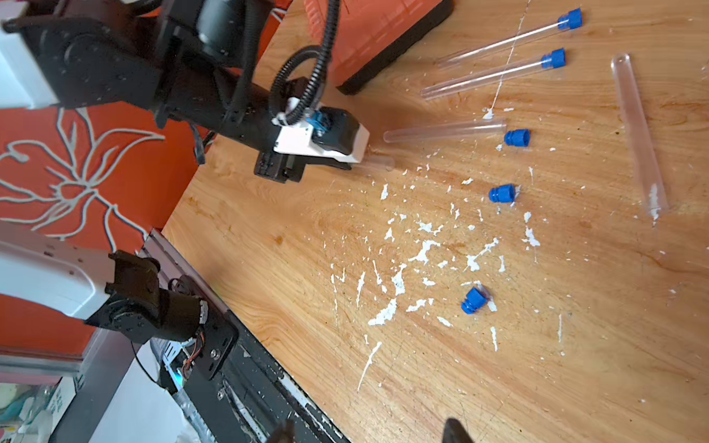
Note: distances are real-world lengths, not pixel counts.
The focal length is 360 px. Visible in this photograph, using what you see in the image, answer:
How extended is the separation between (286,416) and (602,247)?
1.146 ft

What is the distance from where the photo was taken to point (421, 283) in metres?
0.355

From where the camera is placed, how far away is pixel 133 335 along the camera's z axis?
0.452 meters

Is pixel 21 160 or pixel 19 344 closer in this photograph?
pixel 21 160

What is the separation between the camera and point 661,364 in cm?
22.8

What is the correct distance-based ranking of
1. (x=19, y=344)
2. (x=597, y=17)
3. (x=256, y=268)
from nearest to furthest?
(x=597, y=17) < (x=256, y=268) < (x=19, y=344)

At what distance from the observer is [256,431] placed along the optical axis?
406 mm

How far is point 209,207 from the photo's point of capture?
663 mm

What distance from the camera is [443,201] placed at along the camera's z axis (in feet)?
1.239

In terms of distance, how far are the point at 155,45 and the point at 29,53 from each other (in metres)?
0.078

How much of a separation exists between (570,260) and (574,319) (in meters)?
0.045

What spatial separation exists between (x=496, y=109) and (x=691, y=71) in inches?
6.21

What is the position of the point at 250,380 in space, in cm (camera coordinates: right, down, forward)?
(-12.9, 18.6, 44.3)

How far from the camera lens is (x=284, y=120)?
0.343 m

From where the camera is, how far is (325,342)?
1.301ft

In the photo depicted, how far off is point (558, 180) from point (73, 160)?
76.5cm

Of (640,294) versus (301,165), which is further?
(301,165)

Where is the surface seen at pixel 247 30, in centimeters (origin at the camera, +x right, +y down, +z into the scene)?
(-8.8, -14.7, 30.6)

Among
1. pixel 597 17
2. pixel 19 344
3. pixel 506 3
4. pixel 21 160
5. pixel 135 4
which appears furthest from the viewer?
pixel 19 344

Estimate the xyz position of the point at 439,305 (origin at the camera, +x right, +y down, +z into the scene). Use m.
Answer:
(0.082, 0.075, 0.335)

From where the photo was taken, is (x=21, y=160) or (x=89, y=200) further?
(x=89, y=200)

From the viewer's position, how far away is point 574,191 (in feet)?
0.997

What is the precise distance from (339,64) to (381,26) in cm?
7.1
